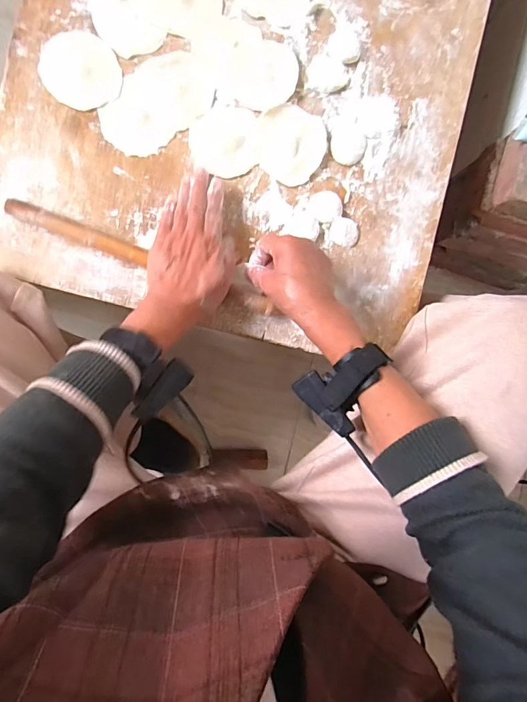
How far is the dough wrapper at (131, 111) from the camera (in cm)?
46.3
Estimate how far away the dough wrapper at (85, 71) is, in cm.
45.4
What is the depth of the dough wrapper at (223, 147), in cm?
47.4
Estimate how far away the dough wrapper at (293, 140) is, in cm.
48.0
